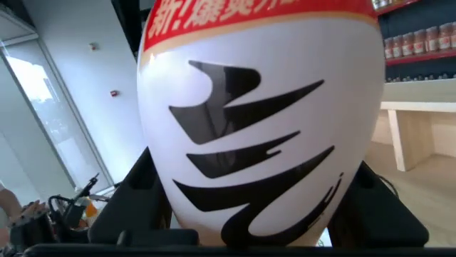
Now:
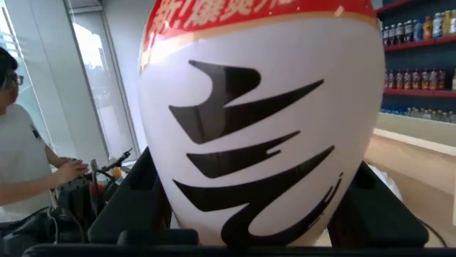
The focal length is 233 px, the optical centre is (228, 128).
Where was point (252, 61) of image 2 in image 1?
moved
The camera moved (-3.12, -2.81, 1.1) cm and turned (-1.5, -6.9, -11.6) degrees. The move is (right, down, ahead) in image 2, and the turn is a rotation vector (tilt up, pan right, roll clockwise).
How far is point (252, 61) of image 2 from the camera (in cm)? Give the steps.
In image 1: it moved, so can't triangulate
Estimated depth ≈ 4.9 cm
